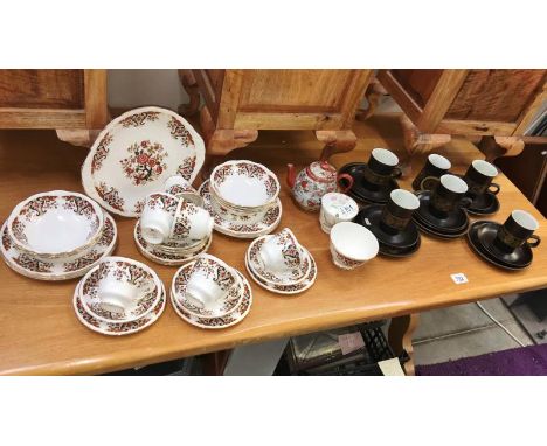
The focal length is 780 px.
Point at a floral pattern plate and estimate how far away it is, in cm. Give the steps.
Pixel: (140, 158)
Opposite edges: (85, 192), (191, 126)
Size in pixels = sqrt((191 - 85)^2 + (192 - 126)^2) = 125 px
True size ≈ 24.0 cm
Distance from the camera = focal length * true size / size in pixels = 780 * 24.0 / 125 = 149.8 cm
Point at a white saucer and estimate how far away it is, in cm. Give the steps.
Pixel: (117, 326)
Opposite edges: (76, 315), (158, 318)
Size in pixels = sqrt((158 - 76)^2 + (318 - 315)^2) = 82 px
True size ≈ 13.9 cm
Distance from the camera = focal length * true size / size in pixels = 780 * 13.9 / 82 = 132.2 cm
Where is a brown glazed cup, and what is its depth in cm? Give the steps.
Pixel: (517, 231)
Opposite edges: (496, 246), (535, 220)
Size in pixels = sqrt((535 - 496)^2 + (246 - 220)^2) = 47 px
True size ≈ 9.9 cm
Distance from the camera = focal length * true size / size in pixels = 780 * 9.9 / 47 = 164.3 cm
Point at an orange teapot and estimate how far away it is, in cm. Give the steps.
Pixel: (316, 183)
Opposite edges: (291, 188), (351, 176)
Size in pixels = sqrt((351 - 291)^2 + (188 - 176)^2) = 61 px
True size ≈ 12.5 cm
Distance from the camera = focal length * true size / size in pixels = 780 * 12.5 / 61 = 159.8 cm
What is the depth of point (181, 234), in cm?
138.5
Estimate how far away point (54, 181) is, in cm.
153.4
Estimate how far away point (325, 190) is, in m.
1.601
